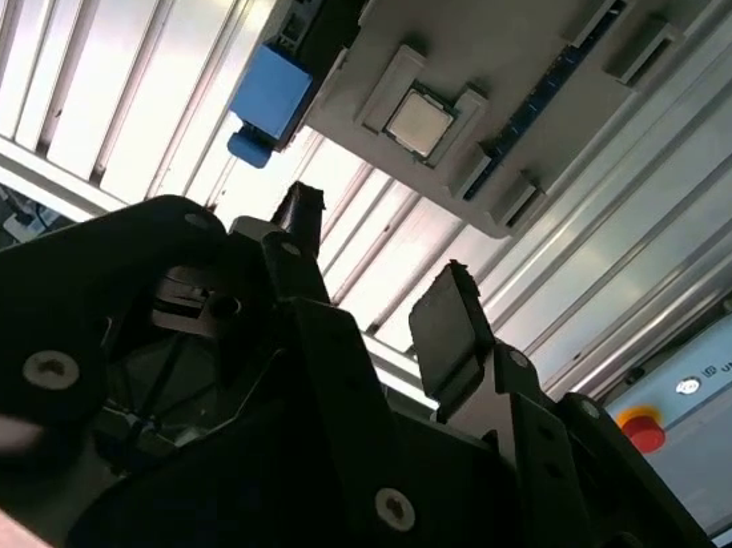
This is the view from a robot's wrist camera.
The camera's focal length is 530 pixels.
the spot at (108, 150) depth from viewpoint - 36.5 centimeters.
the spot at (439, 430)–the spot at (52, 478) distance - 5.9 centimeters.
less depth (the spot at (519, 19) vs the spot at (349, 196)) - The spot at (519, 19).
proximity winner the spot at (356, 512) vs the spot at (572, 432) - The spot at (356, 512).
